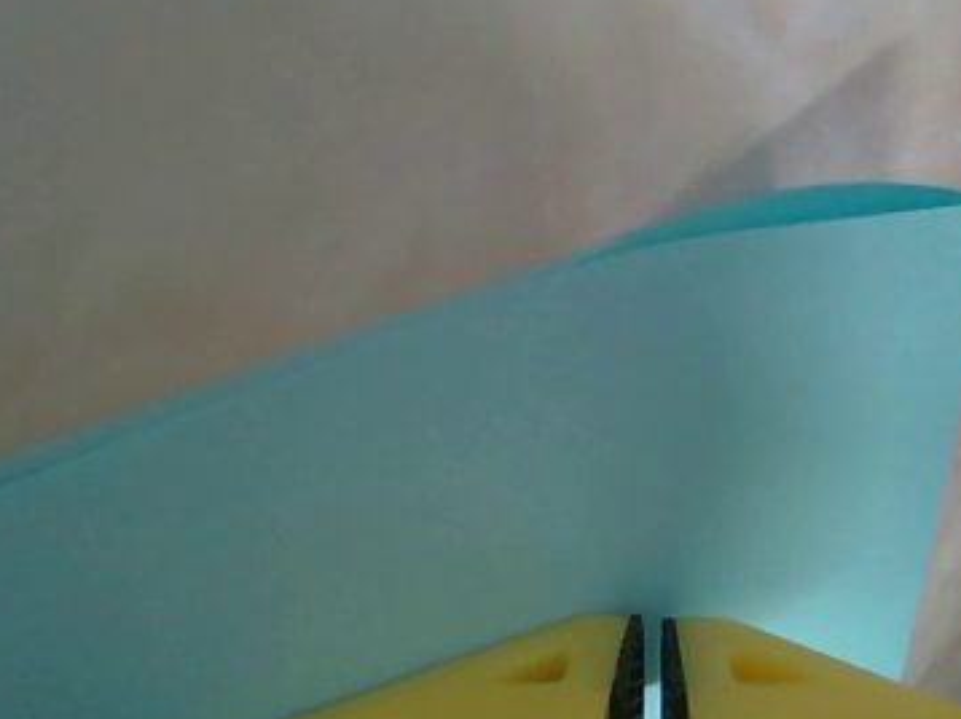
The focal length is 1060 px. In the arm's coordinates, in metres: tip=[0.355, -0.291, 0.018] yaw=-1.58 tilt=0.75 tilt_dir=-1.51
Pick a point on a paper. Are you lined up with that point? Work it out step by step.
Paper: at (696, 417)
Spot straight below the gripper: (630, 650)
Gap right in the image ≈ 0.007 m
Gap up in the image ≈ 0.022 m
Image right, in the arm's axes = (cos(yaw), sin(yaw)) = (cos(-1.58), sin(-1.58)) = (-0.009, -1.000)
Image up, in the arm's axes = (-sin(yaw), cos(yaw)) = (1.000, -0.009)
Move = gap right * image right + gap up * image up = 0.007 * (-0.009, -1.000) + 0.022 * (1.000, -0.009) = (0.022, -0.007) m
New position = tip + move = (0.355, -0.291) + (0.022, -0.007) = (0.377, -0.298) m
Distance to move = sqrt(0.022^2 + (-0.007)^2) = 0.023 m
Lined up (within 0.02 m)? 0.023 >= 0.02, so no
